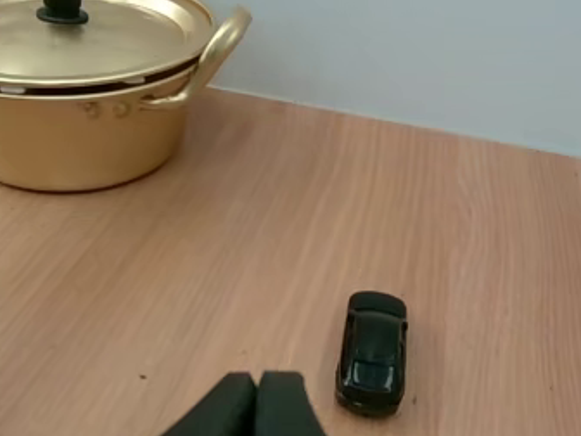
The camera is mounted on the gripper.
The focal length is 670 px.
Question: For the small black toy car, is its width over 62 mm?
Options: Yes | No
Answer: No

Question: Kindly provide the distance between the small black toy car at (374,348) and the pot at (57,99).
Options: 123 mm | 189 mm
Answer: 189 mm

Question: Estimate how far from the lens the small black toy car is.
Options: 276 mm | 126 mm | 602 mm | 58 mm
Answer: 276 mm

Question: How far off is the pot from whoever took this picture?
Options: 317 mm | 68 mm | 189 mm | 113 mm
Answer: 317 mm

